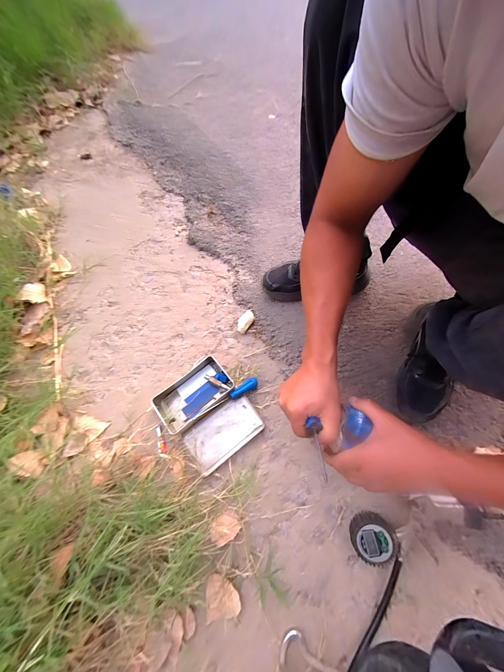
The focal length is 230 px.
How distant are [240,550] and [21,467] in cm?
48.2

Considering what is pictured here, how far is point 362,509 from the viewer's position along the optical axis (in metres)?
0.444

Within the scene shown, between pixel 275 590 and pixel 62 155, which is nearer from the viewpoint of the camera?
pixel 275 590

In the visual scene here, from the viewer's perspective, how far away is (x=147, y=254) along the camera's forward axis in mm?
741

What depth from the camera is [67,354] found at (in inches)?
23.93

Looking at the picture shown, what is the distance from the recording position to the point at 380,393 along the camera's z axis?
1.599 ft

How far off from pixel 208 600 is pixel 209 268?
747mm

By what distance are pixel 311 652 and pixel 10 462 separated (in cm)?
66.0

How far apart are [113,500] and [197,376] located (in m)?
0.284

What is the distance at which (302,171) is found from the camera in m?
0.377

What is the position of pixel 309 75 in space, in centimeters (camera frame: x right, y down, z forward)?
(6.8, -30.7, 26.7)

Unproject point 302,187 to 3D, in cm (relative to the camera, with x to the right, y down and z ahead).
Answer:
(8.9, -25.9, 39.5)

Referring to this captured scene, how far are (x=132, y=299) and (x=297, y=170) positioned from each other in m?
0.698

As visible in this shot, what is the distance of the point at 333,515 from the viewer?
17.73 inches

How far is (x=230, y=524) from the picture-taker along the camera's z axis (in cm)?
43.2

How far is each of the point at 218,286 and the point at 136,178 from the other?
0.600 m

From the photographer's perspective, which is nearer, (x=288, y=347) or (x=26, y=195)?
(x=288, y=347)

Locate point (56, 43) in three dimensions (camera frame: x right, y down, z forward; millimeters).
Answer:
(-850, -1270, 983)

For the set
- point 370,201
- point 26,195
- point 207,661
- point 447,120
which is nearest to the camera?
point 447,120

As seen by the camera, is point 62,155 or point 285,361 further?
point 62,155

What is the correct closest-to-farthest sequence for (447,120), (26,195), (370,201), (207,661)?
1. (447,120)
2. (370,201)
3. (207,661)
4. (26,195)

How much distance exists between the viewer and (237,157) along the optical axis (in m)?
0.824

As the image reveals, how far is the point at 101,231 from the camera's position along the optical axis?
79.0 centimetres
